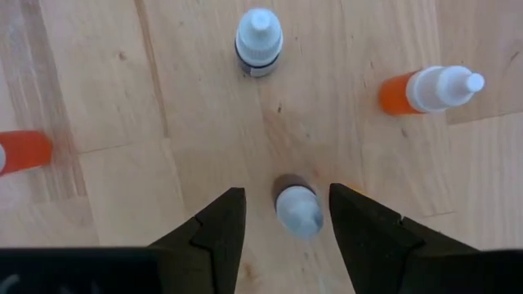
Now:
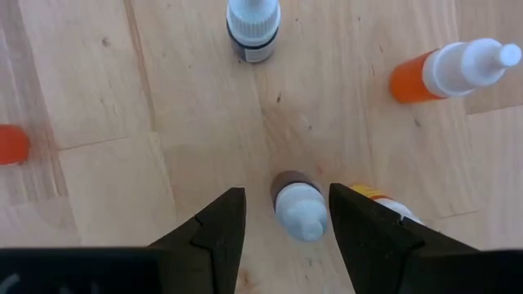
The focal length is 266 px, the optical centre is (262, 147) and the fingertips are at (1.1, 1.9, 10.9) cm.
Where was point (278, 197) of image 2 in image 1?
[279, 198]
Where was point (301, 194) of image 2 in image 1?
[299, 196]
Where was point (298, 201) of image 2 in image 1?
[297, 202]
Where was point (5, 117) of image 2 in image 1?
[30, 123]
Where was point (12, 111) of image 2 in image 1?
[37, 118]
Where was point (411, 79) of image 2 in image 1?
[397, 95]
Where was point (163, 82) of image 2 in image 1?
[175, 92]
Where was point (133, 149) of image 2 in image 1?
[147, 153]
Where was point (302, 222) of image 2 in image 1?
[300, 221]
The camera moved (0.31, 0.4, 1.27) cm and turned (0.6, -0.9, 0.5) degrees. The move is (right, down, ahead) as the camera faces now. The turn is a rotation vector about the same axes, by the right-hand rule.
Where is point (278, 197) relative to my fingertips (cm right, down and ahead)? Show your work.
In image 1: (279, 198)
Lens distortion: small
Without the rotation = (279, 198) rotated by (-0.6, 0.9, -0.5) degrees = (284, 201)
Shift in x = 284 - 278 = 6 px, too small to triangulate
Depth ~ 10.3 cm
Right of the camera = (x - centre x) * depth / focal length = (278 - 262) * 10.3 / 266 = 0.6 cm
Down from the camera = (y - centre y) * depth / focal length = (197 - 147) * 10.3 / 266 = 1.9 cm
Offset = (right, down, depth) - fingertips = (0.6, 1.9, 10.3) - (1.1, 1.9, 10.9) = (-0.5, 0.0, -0.6) cm
Between the fingers? yes
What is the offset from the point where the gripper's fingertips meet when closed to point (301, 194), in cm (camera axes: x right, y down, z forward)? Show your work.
In image 1: (299, 196)
Lens distortion: small
Without the rotation = (299, 196) rotated by (-0.6, 0.9, -0.5) degrees = (304, 199)
Shift in y = 199 - 194 = 5 px, too small to triangulate
Depth ~ 9.7 cm
Right of the camera = (x - centre x) * depth / focal length = (301 - 262) * 9.7 / 266 = 1.4 cm
Down from the camera = (y - centre y) * depth / focal length = (194 - 147) * 9.7 / 266 = 1.7 cm
Offset = (right, down, depth) - fingertips = (1.4, 1.7, 9.7) - (1.1, 1.9, 10.9) = (0.3, -0.2, -1.2) cm
Between the fingers? yes
